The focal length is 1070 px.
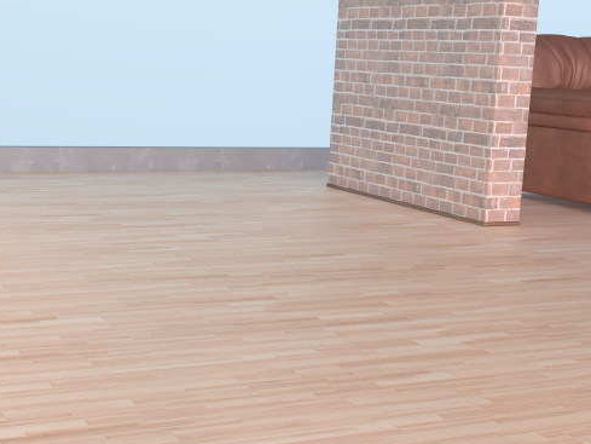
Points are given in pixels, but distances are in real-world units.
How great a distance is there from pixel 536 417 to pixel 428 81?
323 cm

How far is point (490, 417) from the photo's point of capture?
7.47 ft

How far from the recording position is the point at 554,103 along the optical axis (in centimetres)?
570

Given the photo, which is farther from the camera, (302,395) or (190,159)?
(190,159)

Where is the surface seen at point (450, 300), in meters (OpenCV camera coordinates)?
(0.48, 0.25, 3.38)

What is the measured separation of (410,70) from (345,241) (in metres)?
1.43

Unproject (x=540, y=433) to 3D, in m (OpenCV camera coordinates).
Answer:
(0.49, 0.43, 2.20)

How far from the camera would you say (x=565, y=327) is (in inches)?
123

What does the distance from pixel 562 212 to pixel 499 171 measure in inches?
31.7

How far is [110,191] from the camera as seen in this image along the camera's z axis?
17.9ft

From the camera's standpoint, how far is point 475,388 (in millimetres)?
2473

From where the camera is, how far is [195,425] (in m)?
2.11

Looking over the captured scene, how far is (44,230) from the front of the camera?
4.21 metres

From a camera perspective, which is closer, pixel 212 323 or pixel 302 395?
pixel 302 395

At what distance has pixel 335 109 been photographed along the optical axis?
6.10 metres

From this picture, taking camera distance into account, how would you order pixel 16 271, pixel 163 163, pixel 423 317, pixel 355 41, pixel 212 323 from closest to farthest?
pixel 212 323 < pixel 423 317 < pixel 16 271 < pixel 355 41 < pixel 163 163

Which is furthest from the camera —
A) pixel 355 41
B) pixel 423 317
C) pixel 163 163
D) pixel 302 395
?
pixel 163 163

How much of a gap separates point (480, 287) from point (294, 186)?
259 cm

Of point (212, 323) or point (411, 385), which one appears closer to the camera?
point (411, 385)

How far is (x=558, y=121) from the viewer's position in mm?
5709

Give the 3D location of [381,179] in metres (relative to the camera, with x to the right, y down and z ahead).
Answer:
(0.45, -0.22, 5.71)

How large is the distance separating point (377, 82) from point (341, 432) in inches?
149

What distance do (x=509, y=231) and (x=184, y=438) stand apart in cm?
308
